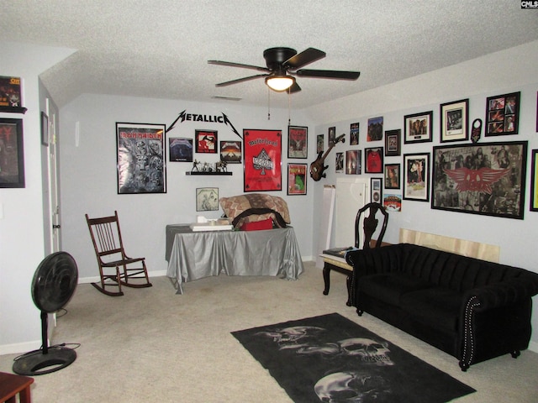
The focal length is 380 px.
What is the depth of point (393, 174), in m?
5.098
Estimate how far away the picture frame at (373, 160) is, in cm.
542.6
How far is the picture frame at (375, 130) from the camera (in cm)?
539.5
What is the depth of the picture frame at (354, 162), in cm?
583.6
